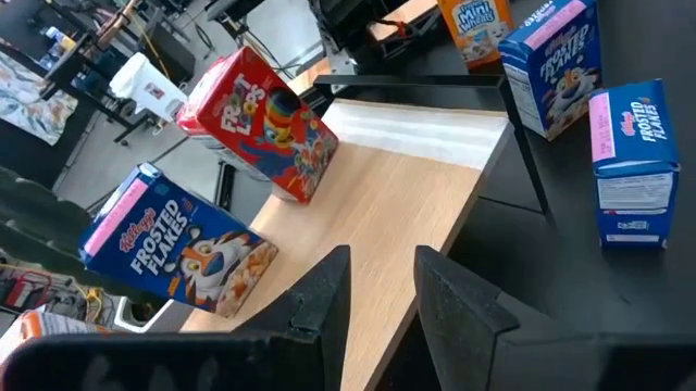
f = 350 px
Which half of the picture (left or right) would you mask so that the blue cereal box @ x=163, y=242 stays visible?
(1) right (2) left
1
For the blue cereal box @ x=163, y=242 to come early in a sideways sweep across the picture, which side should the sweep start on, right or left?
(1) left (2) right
1
